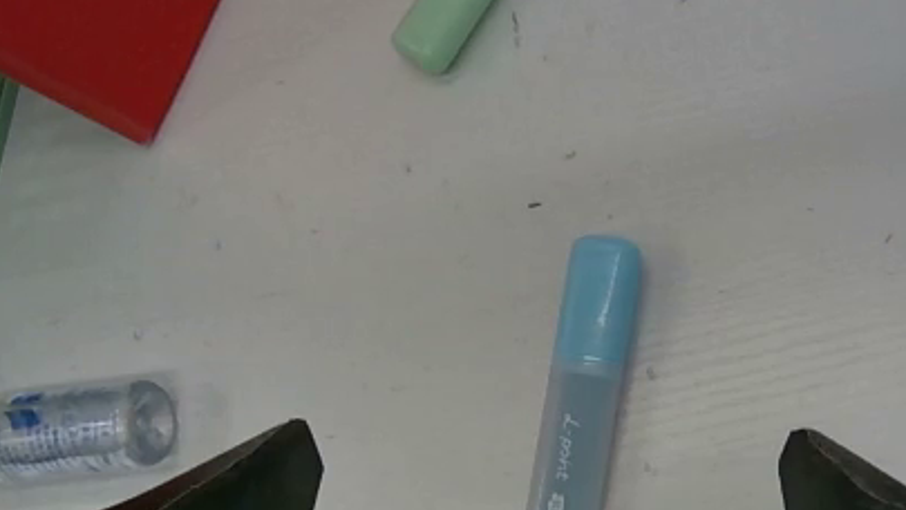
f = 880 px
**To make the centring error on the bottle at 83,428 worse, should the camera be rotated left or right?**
right

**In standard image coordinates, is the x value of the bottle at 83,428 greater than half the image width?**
no

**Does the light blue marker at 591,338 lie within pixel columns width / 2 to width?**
yes

